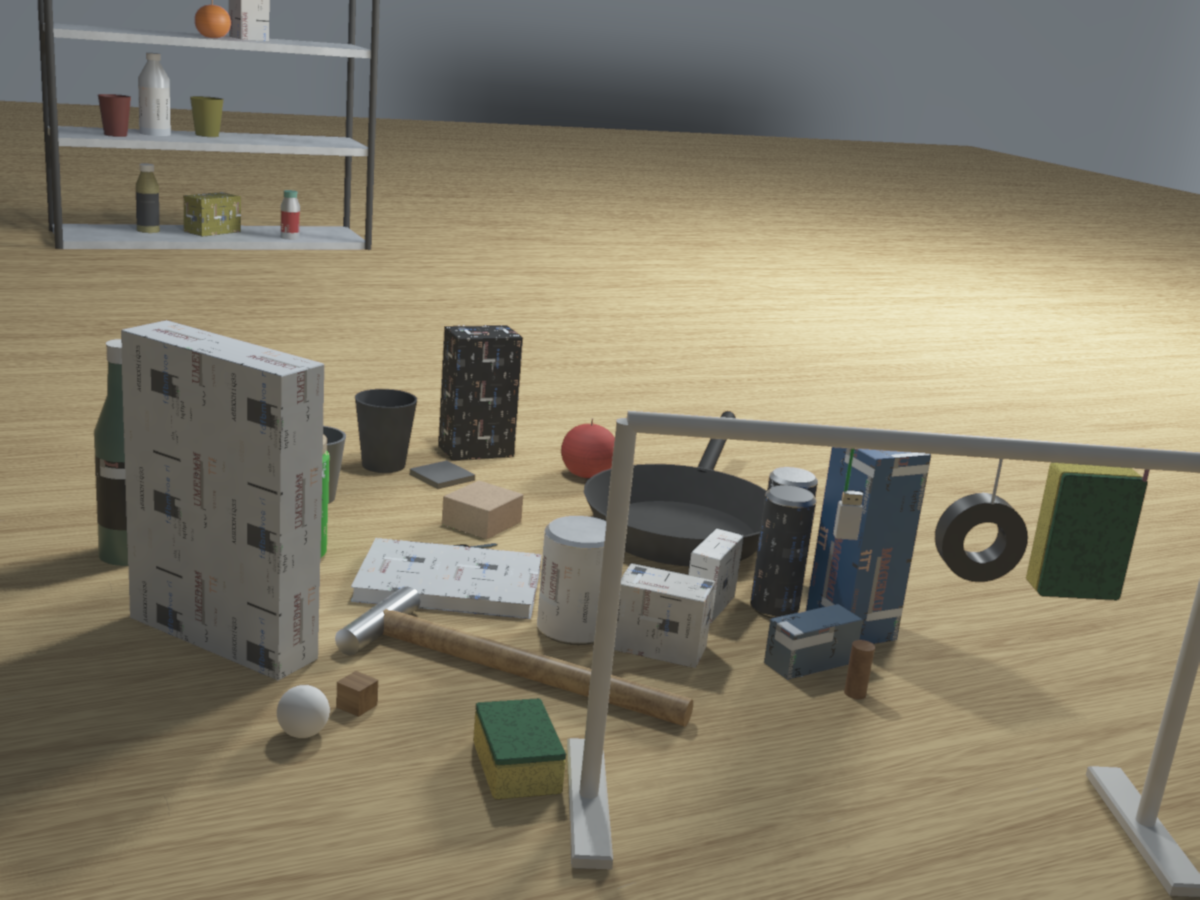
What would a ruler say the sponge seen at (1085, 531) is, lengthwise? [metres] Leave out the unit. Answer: 0.103
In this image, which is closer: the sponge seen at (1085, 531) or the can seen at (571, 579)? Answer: sponge
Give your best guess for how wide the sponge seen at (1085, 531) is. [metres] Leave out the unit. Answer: 0.070
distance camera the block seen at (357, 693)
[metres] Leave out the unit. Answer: 1.113
